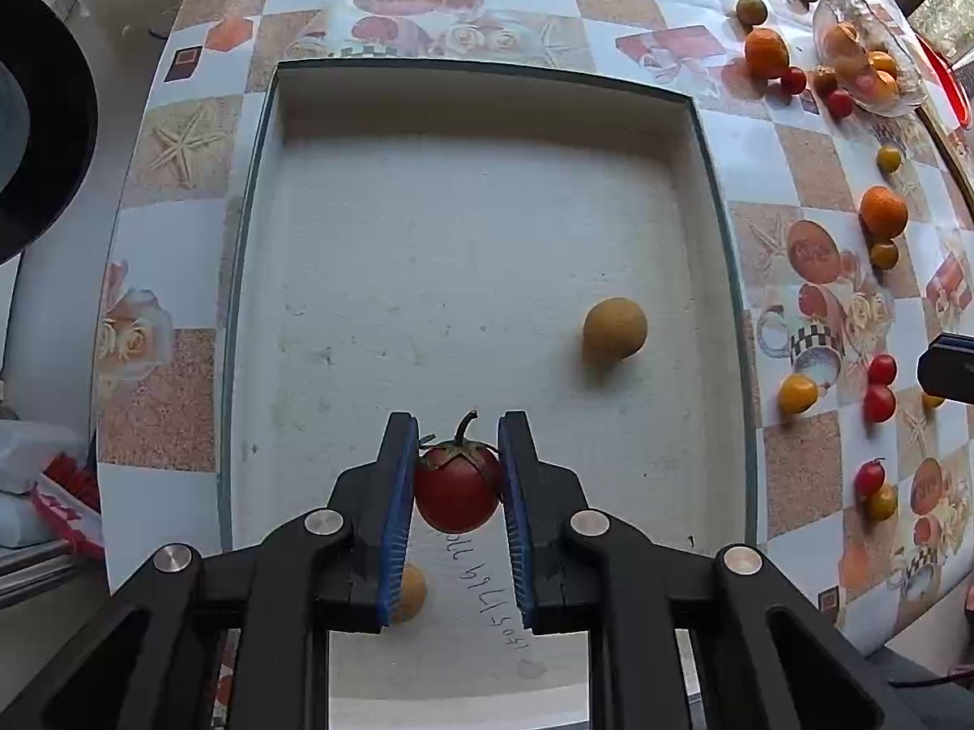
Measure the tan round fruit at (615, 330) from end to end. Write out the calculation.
Actual span ≈ 2.5 cm
Opposite edges: (615, 297), (615, 359)
Span in pixels = 359 - 297 = 62 px
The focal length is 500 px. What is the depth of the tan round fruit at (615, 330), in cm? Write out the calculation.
Depth = focal length * actual span / span in pixels = 500 * 2.5 / 62 = 20.2 cm
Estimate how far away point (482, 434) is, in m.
0.199
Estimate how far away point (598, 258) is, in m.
0.227
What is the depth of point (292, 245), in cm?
21.3
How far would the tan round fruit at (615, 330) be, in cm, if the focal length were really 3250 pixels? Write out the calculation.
Depth = focal length * actual span / span in pixels = 3250 * 2.5 / 62 = 131.0 cm
